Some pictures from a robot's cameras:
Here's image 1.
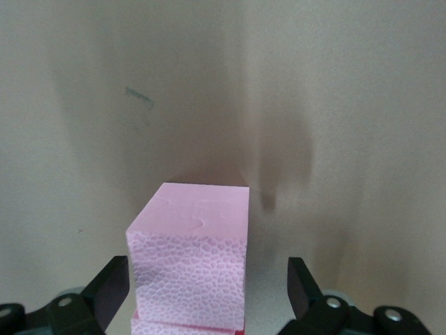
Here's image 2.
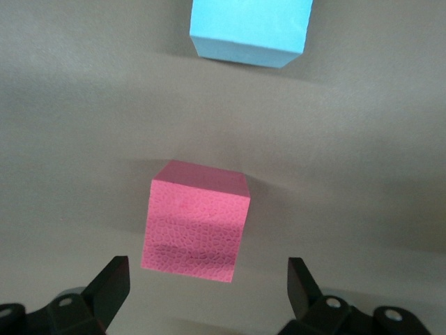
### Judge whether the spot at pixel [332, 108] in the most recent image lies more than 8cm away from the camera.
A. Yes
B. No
A.

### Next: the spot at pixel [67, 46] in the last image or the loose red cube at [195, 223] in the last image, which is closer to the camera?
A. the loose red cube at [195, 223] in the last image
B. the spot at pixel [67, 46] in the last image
A.

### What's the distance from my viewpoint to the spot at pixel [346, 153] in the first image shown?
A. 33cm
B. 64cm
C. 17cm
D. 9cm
C.

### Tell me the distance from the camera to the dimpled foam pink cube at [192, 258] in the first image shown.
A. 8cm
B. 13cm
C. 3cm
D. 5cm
B.

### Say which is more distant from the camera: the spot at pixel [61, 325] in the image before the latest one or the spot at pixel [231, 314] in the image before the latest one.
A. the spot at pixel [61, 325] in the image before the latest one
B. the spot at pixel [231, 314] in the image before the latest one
B.

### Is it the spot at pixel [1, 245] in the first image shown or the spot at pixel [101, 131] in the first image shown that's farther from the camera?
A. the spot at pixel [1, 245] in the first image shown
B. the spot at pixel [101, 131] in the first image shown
A.

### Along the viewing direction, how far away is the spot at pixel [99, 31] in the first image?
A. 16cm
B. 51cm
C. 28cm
A.

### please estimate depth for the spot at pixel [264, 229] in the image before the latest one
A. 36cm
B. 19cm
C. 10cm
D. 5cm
B.

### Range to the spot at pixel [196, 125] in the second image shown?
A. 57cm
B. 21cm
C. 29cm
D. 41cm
B.

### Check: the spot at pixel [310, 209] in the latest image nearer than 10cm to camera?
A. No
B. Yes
A.

